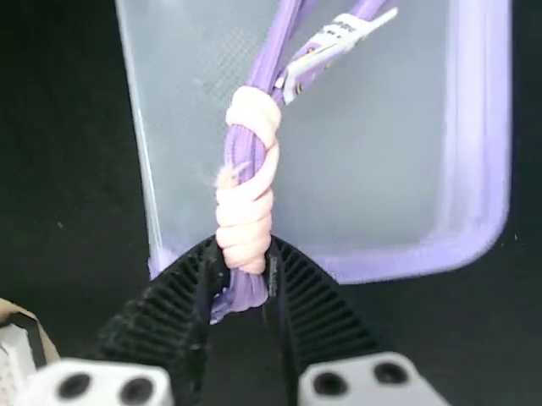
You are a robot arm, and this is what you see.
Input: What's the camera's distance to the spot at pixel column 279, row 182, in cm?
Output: About 19.7 centimetres from the camera.
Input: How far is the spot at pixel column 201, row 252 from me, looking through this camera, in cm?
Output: The depth is 12.2 centimetres.
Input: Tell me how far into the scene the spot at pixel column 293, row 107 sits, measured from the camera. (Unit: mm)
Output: Around 181 millimetres.
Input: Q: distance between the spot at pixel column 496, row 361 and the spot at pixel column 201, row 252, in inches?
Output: It comes to 9.0 inches.
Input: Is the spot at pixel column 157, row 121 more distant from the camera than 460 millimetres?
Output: No
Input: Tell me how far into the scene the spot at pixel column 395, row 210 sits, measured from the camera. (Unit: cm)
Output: The depth is 20.4 centimetres.
